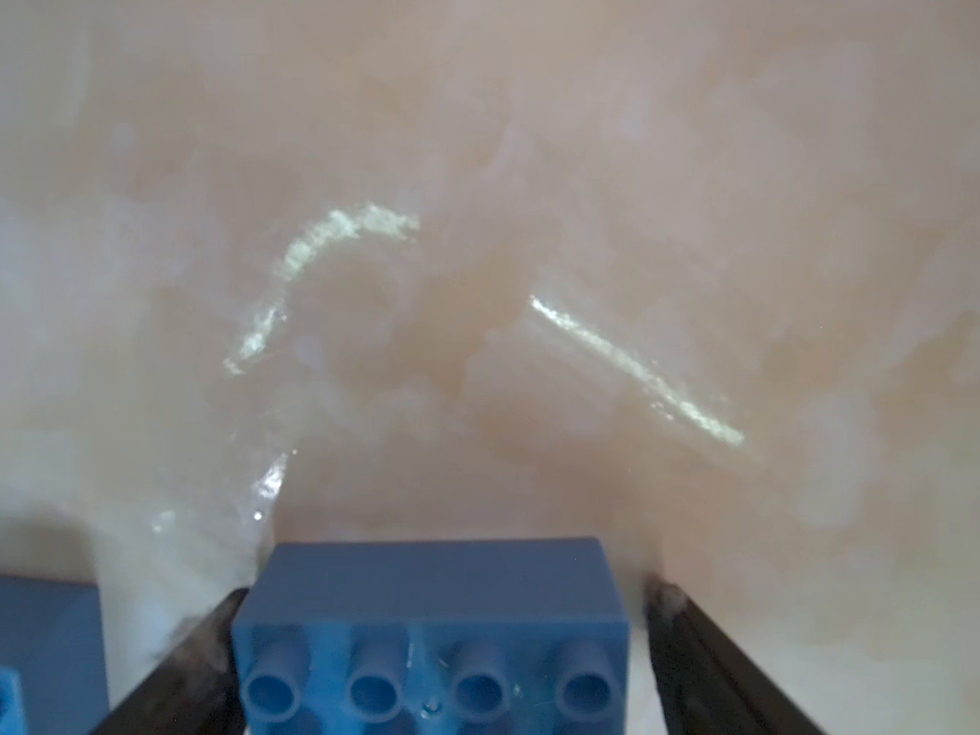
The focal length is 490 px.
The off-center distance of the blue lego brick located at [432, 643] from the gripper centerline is 0.2 cm left.
